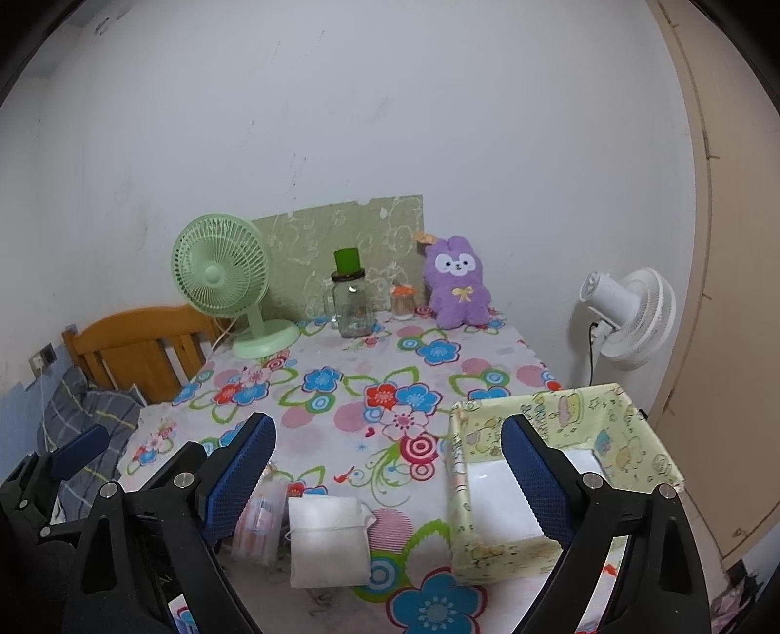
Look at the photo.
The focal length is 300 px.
Operator: Edge to edge, how wide is the purple plush rabbit? (Unit: inches) Leave out the unit.
Robot: 5
Operator: From the white fan at pixel (637,307), how far is the purple plush rabbit at pixel (453,267)? (Unit: inches) Leave out the unit.
Robot: 20
